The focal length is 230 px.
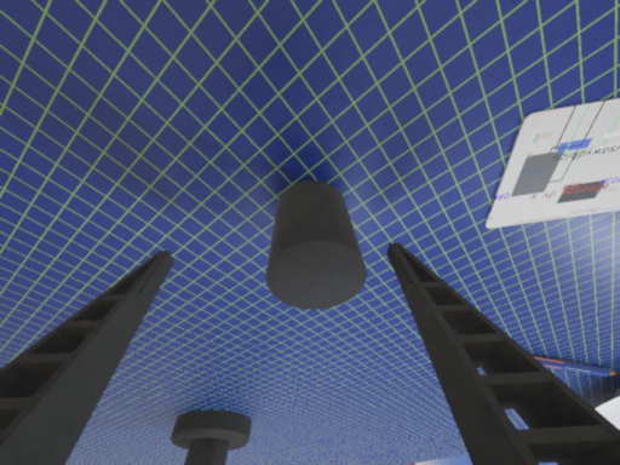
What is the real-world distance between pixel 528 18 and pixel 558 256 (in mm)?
127

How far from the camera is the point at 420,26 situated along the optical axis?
0.07 meters

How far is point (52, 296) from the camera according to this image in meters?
0.14

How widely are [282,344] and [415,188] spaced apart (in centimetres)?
15.0

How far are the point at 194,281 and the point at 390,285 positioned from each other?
0.12m

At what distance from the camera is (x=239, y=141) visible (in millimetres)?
90

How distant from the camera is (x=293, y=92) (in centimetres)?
8.1

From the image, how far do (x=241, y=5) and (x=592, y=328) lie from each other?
1.005ft

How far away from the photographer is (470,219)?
116 millimetres

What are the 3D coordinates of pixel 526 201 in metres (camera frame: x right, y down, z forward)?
(0.102, -0.015, 0.110)

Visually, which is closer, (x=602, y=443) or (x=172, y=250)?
(x=602, y=443)

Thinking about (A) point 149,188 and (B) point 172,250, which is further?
(B) point 172,250

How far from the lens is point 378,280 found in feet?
0.46

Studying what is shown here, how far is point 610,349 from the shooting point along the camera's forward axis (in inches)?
8.17

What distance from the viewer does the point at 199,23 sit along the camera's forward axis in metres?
0.07

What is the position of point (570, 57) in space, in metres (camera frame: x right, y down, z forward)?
(0.087, -0.058, 0.078)

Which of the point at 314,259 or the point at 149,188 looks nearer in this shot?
the point at 314,259
